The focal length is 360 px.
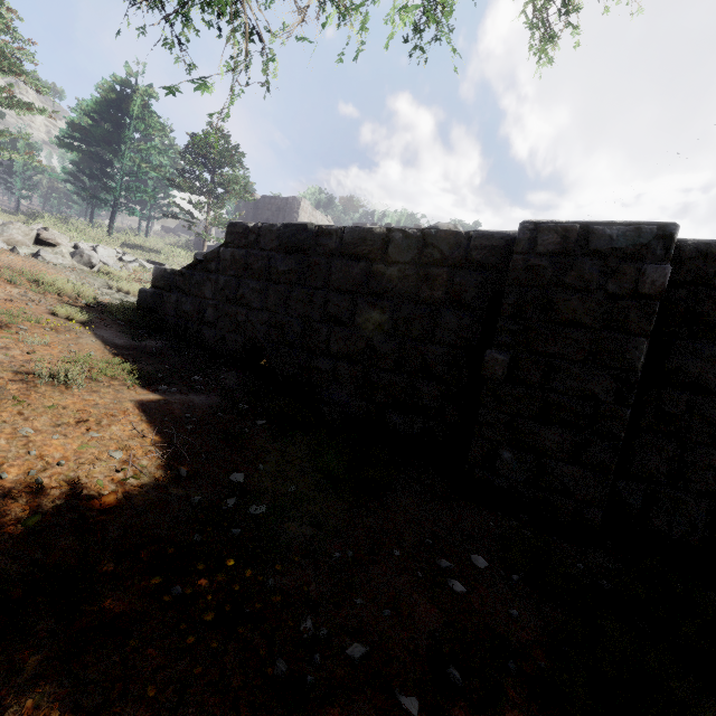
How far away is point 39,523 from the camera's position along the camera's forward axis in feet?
6.95

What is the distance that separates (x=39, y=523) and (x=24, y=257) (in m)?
9.25

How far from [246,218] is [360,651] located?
109 feet

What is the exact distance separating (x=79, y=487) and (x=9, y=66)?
21691 millimetres

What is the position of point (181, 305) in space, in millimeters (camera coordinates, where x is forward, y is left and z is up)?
(6680, 3288, 971)

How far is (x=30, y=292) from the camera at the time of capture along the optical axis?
5855 millimetres

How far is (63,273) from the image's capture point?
8.15 meters

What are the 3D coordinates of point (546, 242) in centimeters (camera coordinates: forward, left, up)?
(360, -189, 116)

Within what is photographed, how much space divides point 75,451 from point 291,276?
3.59 m

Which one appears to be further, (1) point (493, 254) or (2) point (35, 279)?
(2) point (35, 279)

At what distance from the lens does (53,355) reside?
13.6ft

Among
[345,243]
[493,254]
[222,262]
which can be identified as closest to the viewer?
[493,254]

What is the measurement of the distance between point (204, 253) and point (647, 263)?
6415 mm

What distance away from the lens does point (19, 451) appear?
2.52 meters

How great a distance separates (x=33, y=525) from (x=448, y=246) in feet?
14.6

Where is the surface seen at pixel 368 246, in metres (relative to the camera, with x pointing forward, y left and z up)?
(4.89, -0.15, 1.52)

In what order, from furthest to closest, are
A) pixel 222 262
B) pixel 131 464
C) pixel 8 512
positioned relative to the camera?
pixel 222 262 > pixel 131 464 > pixel 8 512

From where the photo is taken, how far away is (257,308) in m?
5.84

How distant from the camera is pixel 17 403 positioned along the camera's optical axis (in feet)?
9.82

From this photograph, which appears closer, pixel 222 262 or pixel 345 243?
pixel 345 243

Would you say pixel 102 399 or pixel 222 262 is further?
pixel 222 262

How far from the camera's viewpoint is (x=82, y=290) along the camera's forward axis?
7.01m

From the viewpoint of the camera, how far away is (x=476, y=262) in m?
4.25
